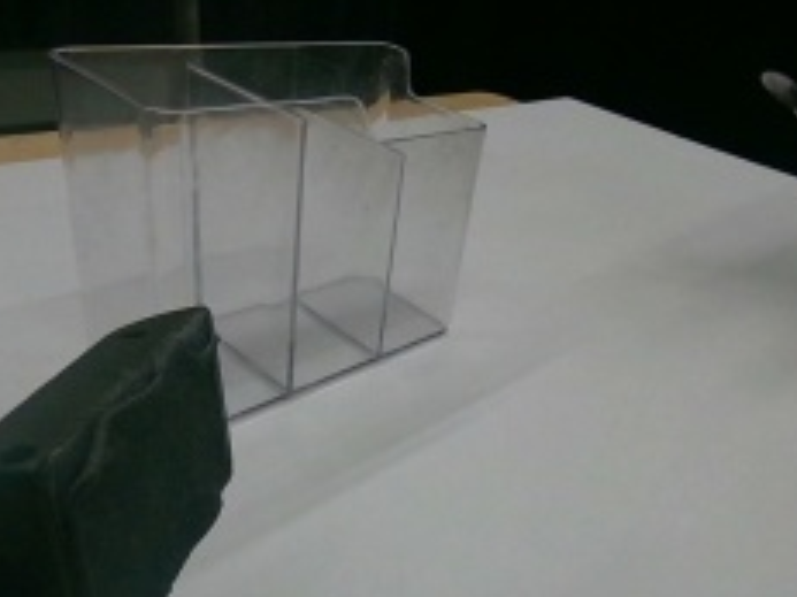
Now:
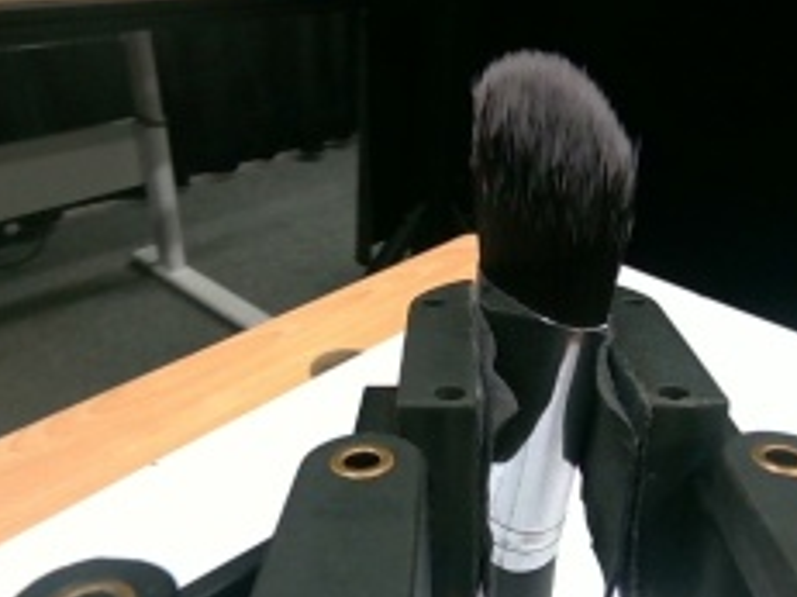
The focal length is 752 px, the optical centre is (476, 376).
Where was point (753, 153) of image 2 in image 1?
[748, 77]
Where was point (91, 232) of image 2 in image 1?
hidden
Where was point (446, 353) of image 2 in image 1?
on the gripper
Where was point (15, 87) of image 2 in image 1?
[61, 2]
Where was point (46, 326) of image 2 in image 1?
hidden
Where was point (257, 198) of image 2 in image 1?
hidden
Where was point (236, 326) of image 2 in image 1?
hidden
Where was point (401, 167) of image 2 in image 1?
hidden
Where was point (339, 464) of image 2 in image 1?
on the gripper
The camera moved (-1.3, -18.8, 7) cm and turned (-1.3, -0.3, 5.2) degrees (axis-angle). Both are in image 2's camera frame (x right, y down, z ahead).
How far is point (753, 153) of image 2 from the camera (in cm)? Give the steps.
Same point in image 1: (748, 77)
Lens distortion: small
With the camera's turn undone = (748, 77) rotated by (1.3, 0.3, -5.2) degrees = (726, 33)
Shift in y = 33 - 153 = -120 px
Pixels from centre = 33 - 376 = -343 px
Depth = (focal length × move down - pixels from centre × move ahead) / shift = (752 × (-18.8) - (-343) × 7) / (-120) = (-14137.6 - (-2401)) / (-120) = -11736.6 / (-120) = 97.8 cm
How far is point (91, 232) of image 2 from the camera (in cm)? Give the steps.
Same point in image 1: hidden, so can't triangulate
Depth ≈ 207.1 cm
